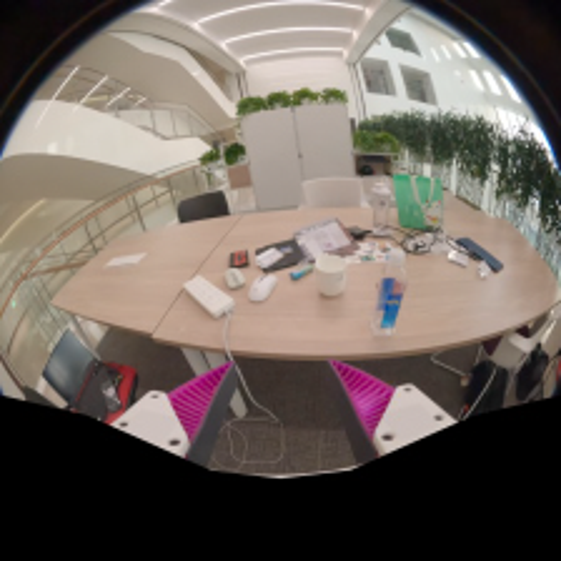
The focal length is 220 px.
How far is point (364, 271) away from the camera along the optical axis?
0.690 metres

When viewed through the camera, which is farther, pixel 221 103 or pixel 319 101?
pixel 221 103

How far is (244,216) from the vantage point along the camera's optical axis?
1338 mm

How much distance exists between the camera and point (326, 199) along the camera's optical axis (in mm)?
1283

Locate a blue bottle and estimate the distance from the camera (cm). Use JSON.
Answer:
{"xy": [391, 304], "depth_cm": 41.3}

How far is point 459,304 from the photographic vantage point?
48.5 centimetres

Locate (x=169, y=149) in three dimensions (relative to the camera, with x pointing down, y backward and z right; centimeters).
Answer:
(-296.3, -381.7, -256.5)

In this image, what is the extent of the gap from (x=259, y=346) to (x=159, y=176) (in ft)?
15.125

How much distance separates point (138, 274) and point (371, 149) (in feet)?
10.413

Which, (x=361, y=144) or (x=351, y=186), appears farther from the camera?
(x=361, y=144)

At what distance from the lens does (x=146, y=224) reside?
3.552 meters

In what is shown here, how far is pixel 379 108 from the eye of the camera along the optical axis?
465.0 centimetres

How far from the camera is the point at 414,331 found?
459mm

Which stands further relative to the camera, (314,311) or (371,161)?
(371,161)

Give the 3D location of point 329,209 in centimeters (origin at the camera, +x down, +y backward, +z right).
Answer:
(-41.8, -123.9, 28.3)

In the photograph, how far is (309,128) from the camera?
2524 millimetres

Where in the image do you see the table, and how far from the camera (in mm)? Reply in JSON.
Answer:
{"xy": [151, 306], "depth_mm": 693}

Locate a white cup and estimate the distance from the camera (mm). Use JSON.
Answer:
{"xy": [329, 274], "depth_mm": 556}

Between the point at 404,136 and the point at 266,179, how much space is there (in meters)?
3.136

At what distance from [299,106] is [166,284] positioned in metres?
2.956
